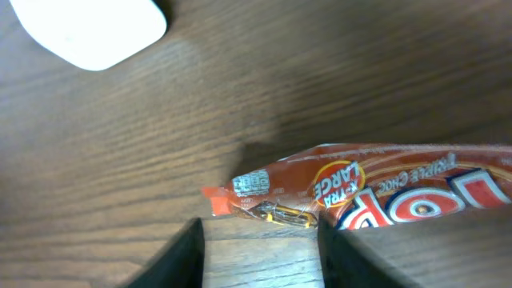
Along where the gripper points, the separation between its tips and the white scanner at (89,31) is 5 inches.
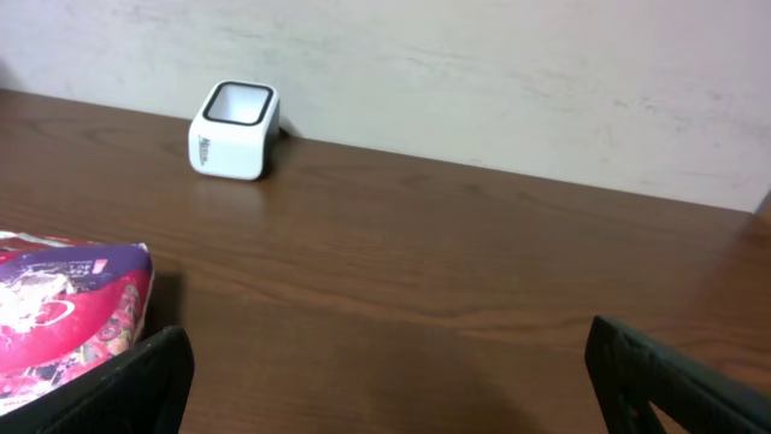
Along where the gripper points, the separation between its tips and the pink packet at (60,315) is 4 inches.
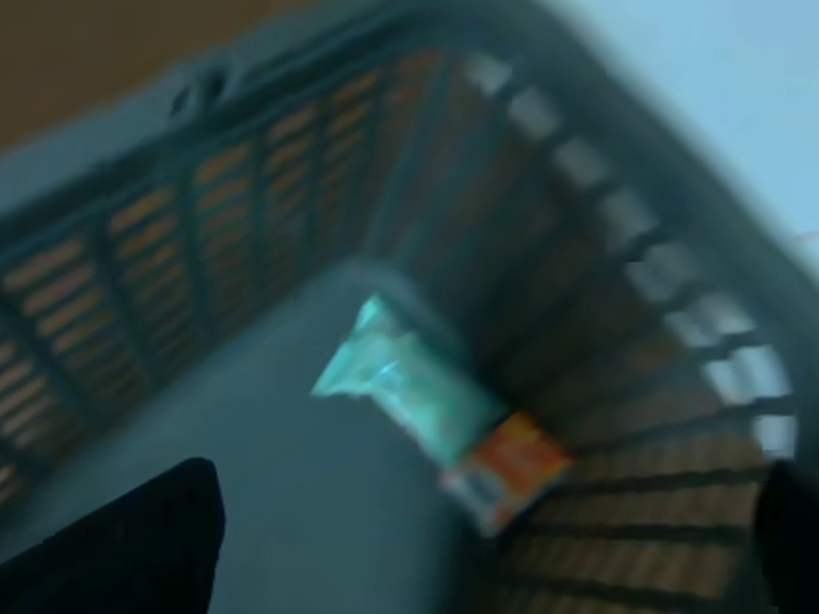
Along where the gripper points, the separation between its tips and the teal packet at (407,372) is 11 inches.
